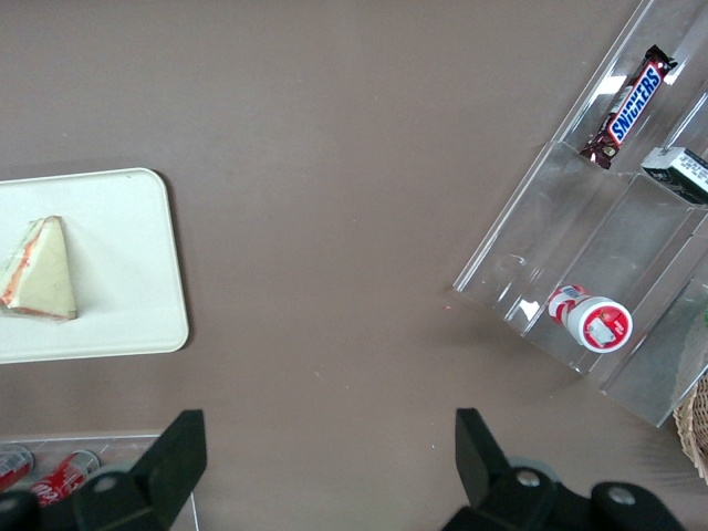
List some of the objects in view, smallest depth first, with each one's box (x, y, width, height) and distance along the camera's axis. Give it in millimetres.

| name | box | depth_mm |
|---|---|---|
| red and white bottle | [549, 285, 84, 69] | 410 |
| white rectangular tray | [0, 168, 188, 195] | 616 |

